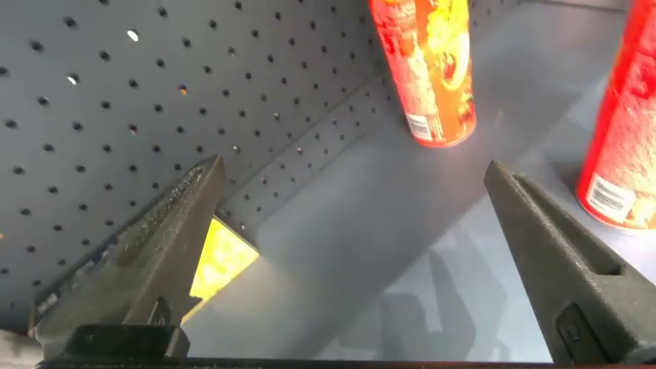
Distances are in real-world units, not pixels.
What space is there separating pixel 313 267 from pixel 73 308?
0.255 m

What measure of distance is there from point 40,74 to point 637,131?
35.7 cm

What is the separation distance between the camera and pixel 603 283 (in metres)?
0.073

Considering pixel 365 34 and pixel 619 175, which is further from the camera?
pixel 365 34

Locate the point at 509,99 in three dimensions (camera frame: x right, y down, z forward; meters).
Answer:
(0.187, -0.094, 0.347)

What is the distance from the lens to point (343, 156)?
387 millimetres

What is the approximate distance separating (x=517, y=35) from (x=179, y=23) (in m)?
0.383

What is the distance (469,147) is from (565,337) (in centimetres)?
27.2

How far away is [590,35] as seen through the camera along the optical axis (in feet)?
1.198

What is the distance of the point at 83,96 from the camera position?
23.3 cm

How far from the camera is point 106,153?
0.259m

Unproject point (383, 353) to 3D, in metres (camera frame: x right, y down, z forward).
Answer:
(0.040, 0.120, 0.248)

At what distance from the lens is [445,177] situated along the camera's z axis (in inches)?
12.54

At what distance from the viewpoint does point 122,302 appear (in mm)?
69

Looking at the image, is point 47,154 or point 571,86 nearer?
point 47,154

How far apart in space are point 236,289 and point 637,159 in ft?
1.065

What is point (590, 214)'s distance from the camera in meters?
0.253

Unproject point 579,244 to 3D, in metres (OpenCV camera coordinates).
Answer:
(0.063, 0.013, 0.084)

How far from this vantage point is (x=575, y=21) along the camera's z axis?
15.28 inches

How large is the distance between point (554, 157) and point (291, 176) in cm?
24.9
